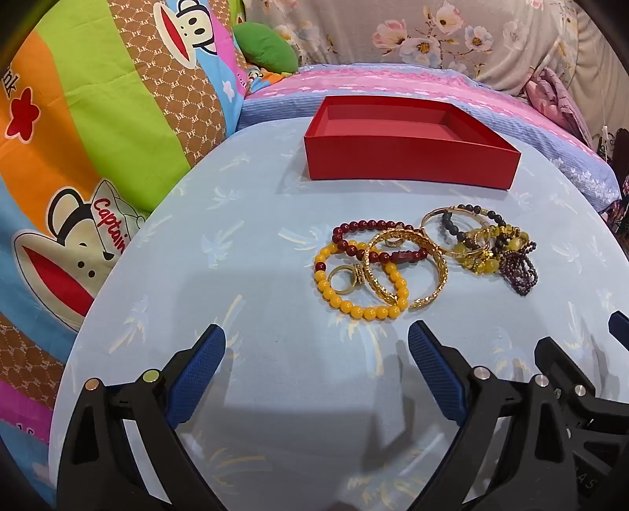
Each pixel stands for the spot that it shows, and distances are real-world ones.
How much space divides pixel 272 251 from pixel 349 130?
10.63 inches

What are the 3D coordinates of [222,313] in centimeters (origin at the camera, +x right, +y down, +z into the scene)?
(-6.1, 3.9, 15.0)

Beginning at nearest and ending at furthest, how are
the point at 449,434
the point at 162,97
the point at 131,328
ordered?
the point at 449,434, the point at 131,328, the point at 162,97

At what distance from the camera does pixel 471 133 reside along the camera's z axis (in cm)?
27.6

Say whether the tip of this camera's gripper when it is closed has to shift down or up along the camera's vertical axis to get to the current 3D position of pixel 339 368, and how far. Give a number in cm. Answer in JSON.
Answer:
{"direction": "down", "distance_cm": 2.6}

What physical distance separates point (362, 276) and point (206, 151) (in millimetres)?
365

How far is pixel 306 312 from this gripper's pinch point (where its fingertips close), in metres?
0.015

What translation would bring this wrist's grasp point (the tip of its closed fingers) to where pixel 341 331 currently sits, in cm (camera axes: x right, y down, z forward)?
(1.6, 0.9, 0.4)

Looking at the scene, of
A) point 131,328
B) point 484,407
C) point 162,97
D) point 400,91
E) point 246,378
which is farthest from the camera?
point 400,91

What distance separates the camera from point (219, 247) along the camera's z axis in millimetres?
193

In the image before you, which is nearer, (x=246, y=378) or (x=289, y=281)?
(x=246, y=378)

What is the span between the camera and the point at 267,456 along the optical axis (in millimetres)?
88

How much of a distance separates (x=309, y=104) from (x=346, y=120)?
13.8cm

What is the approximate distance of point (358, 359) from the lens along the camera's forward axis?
12.2 cm

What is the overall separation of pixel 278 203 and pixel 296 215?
28 millimetres

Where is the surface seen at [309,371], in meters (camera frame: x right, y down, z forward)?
(-0.003, 0.062, 0.120)

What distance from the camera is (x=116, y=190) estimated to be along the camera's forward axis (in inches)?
9.13

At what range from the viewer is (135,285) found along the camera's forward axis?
0.173 m

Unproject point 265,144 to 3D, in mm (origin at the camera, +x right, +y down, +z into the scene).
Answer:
(-77, -174, 346)

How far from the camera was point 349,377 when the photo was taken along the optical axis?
11.5cm

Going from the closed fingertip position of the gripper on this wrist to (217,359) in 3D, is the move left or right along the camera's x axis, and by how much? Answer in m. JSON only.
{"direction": "left", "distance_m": 0.048}

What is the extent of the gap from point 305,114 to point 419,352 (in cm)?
52.6

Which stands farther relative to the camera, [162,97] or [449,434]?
[162,97]

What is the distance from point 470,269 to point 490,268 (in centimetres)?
1.7

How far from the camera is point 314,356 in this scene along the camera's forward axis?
0.125m

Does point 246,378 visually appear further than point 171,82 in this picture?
No

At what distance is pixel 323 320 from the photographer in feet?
0.461
